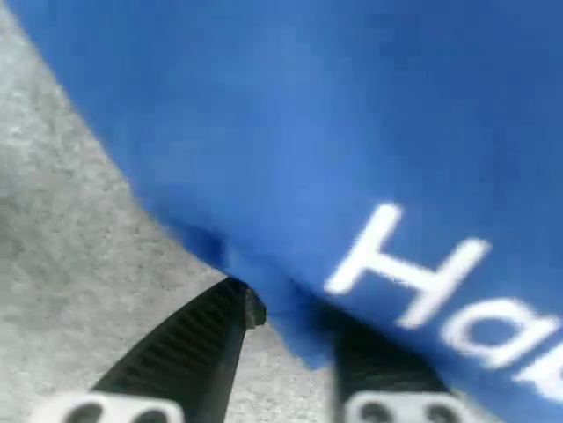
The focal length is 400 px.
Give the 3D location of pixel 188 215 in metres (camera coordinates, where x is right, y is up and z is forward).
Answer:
(-0.029, -0.001, 0.115)

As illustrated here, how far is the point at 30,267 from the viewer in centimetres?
12.6

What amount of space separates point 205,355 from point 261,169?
4.7 cm

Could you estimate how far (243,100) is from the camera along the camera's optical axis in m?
0.100

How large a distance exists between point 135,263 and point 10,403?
9.7cm

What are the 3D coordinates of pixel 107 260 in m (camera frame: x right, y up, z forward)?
(-0.057, -0.015, 0.125)

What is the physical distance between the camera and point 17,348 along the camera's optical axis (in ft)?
0.471

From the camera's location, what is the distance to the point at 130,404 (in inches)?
2.81

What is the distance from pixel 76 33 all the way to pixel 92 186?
0.040m

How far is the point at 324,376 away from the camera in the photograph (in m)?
0.147

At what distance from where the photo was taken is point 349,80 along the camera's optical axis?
0.091 metres

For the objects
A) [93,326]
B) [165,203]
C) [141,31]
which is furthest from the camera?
[93,326]

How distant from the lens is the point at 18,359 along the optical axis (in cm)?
14.7

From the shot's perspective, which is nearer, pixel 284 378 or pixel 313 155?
pixel 313 155

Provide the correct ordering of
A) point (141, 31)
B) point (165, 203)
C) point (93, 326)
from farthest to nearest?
point (93, 326), point (165, 203), point (141, 31)

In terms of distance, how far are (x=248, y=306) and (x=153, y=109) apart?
0.061 metres

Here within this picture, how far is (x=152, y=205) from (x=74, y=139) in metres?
0.026

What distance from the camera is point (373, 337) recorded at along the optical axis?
0.341ft

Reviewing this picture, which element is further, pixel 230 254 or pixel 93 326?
pixel 93 326

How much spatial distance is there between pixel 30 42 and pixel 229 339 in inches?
3.42

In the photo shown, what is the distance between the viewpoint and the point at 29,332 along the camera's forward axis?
0.461ft

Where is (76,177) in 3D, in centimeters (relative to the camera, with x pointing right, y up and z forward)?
(-6.0, 1.0, 11.2)

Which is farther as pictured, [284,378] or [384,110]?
[284,378]
